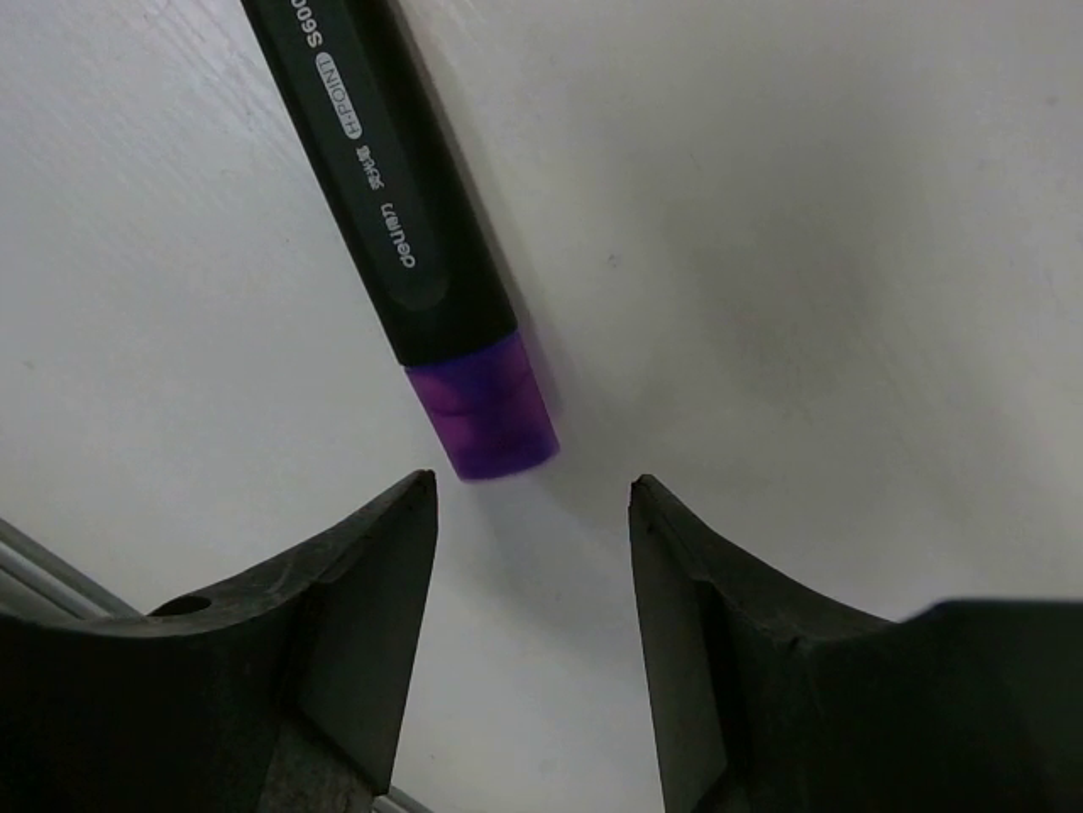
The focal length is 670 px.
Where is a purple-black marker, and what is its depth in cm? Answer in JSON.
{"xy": [335, 55], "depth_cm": 11.2}
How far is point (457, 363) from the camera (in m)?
0.137
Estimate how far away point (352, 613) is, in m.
0.092
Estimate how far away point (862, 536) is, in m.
0.169
